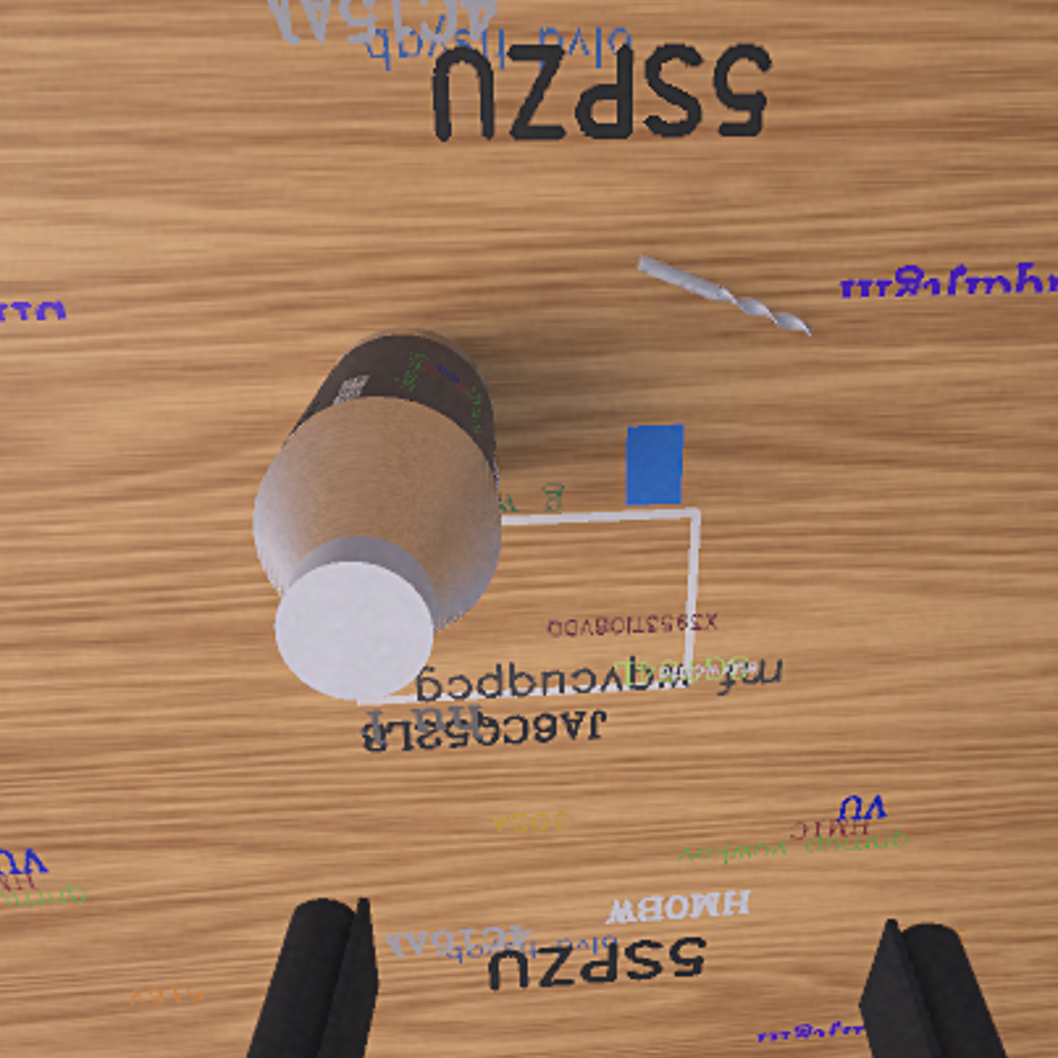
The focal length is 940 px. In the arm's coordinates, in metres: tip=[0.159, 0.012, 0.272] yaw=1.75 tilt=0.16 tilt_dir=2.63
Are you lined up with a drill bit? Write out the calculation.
Drill bit: pixel (718, 292)
Spot straight below the gripper: (531, 460)
Error right in the image ≈ 0.062 m
Error up in the image ≈ 0.061 m
Image right, in the arm's axes = (cos(yaw), sin(yaw)) = (cos(1.75), sin(1.75)) = (-0.178, 0.984)
Image up, in the arm's axes = (-sin(yaw), cos(yaw)) = (-0.984, -0.178)
Move = error right × image right + error up × image up = 0.062 × (-0.178, 0.984) + 0.061 × (-0.984, -0.178) = (-0.071, 0.050) m
New position = tip + move = (0.159, 0.012) + (-0.071, 0.050) = (0.088, 0.062) m
Length of the move = √((-0.071)² + 0.050²) = 0.087 m
Lined up (within 0.02 m)? 0.087 ≥ 0.02, so no
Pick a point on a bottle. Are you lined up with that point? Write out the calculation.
Bottle: pixel (379, 510)
Spot straight below the gripper: (531, 460)
Error right in the image ≈ -0.041 m
Error up in the image ≈ 0.034 m (measured in the arm's xy plane; from this camera angle, the point appears below the landing spot)
Image right, in the arm's axes = (cos(yaw), sin(yaw)) = (cos(1.75), sin(1.75)) = (-0.178, 0.984)
Image up, in the arm's axes = (-sin(yaw), cos(yaw)) = (-0.984, -0.178)
Move = error right × image right + error up × image up = -0.041 × (-0.178, 0.984) + 0.034 × (-0.984, -0.178) = (-0.026, -0.046) m
New position = tip + move = (0.159, 0.012) + (-0.026, -0.046) = (0.133, -0.034) m
Length of the move = √((-0.026)² + (-0.046)²) = 0.053 m
Lined up (within 0.02 m)? 0.053 ≥ 0.02, so no
